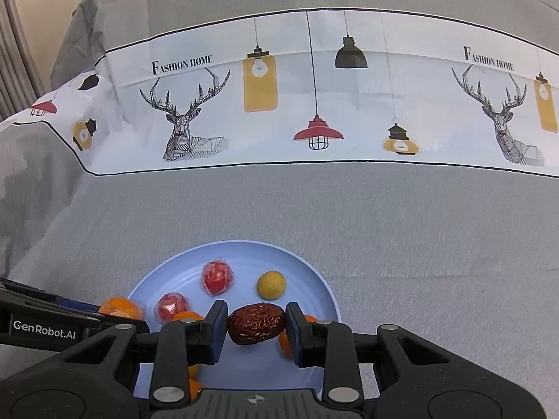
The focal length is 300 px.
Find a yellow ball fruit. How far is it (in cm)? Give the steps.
Location: (271, 284)
Opposite edges: (256, 285), (286, 285)
Size in the image = 286 - 256 = 30 px
Physical size ≈ 2.7 cm
Depth = focal length × physical size / size in the image = 300 × 2.7 / 30 = 27.0 cm
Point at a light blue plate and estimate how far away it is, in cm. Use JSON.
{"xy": [260, 366], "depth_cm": 22.7}
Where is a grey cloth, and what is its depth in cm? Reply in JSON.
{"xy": [463, 257], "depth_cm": 26.5}
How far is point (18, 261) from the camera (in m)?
0.356
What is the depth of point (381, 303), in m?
0.249
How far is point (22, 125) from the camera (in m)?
0.384
